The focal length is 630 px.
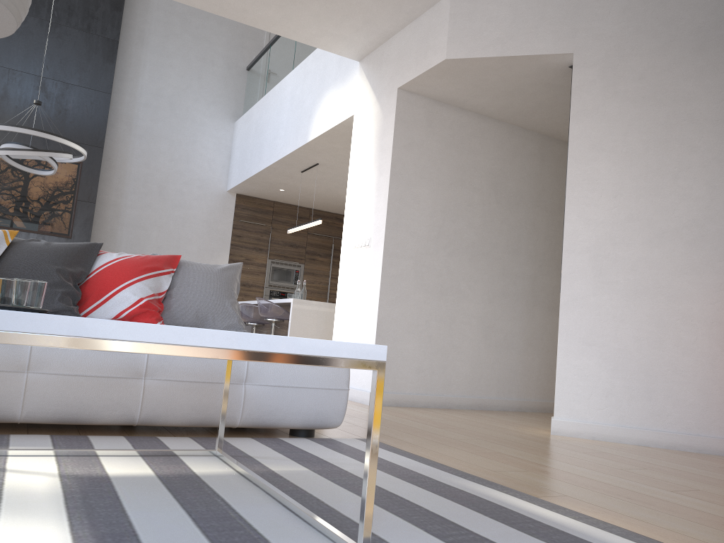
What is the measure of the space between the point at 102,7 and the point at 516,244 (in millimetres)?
6384

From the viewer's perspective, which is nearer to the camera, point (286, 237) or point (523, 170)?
point (523, 170)

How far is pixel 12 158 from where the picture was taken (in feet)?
20.2

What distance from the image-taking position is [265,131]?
26.1ft

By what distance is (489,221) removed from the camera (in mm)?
5377

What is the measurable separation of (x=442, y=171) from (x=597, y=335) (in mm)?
1936

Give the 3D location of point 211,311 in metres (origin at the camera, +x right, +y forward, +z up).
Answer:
(-0.79, 3.28, -0.21)

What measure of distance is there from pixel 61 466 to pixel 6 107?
7.25 meters

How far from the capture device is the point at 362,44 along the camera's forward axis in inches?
212

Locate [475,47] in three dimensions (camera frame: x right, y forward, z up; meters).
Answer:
(0.79, 4.38, 1.56)

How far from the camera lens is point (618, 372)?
12.6 feet

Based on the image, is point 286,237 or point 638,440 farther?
point 286,237

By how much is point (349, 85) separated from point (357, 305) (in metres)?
2.14

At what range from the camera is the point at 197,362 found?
2565mm

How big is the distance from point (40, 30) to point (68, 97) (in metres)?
0.88

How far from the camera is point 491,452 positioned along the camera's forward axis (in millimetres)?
2944

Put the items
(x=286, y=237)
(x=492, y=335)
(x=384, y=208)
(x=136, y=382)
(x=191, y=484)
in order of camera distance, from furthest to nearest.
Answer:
(x=286, y=237) > (x=492, y=335) > (x=384, y=208) > (x=136, y=382) > (x=191, y=484)

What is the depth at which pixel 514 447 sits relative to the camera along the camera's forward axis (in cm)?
316

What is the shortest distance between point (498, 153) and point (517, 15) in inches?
53.5

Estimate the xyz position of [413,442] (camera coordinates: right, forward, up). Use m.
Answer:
(0.25, 3.04, -0.83)

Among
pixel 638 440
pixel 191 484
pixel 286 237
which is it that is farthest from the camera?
pixel 286 237

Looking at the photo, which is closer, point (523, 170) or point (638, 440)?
point (638, 440)

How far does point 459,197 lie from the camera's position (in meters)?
5.24
